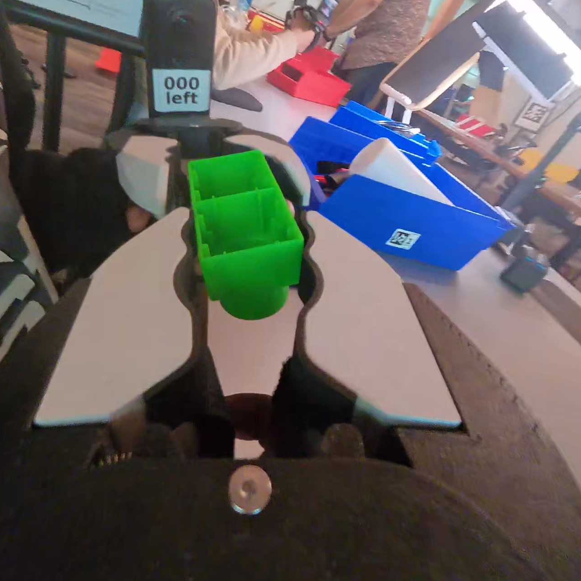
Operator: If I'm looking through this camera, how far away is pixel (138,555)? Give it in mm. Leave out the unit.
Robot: 47
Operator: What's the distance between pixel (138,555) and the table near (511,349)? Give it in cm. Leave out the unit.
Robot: 53.7
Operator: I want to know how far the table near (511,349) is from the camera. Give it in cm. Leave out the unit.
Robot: 50.1
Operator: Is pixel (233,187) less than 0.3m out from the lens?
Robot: yes
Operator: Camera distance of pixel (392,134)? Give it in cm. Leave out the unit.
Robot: 90.2
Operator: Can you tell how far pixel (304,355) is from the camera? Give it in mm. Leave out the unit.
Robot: 77
